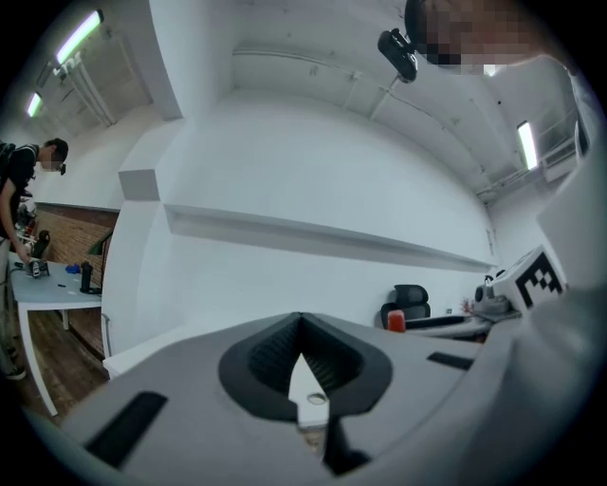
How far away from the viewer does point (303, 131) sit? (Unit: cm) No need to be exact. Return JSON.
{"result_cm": 103}
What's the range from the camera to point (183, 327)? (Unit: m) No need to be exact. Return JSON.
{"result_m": 0.65}
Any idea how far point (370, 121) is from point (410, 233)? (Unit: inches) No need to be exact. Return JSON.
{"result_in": 58}
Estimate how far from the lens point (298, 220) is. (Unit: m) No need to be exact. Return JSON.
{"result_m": 0.82}
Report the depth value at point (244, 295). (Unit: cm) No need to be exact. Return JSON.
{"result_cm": 79}
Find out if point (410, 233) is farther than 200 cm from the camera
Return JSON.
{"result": false}
